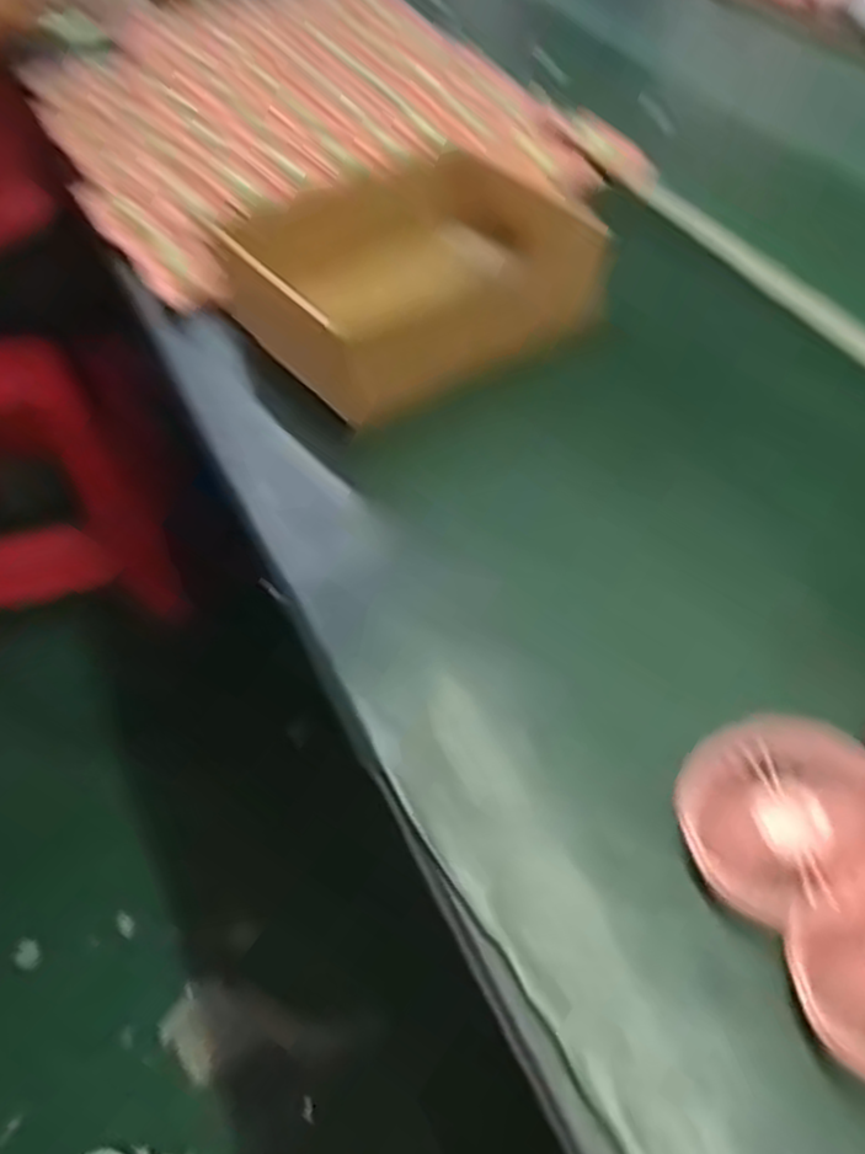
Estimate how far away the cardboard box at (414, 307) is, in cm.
65.8
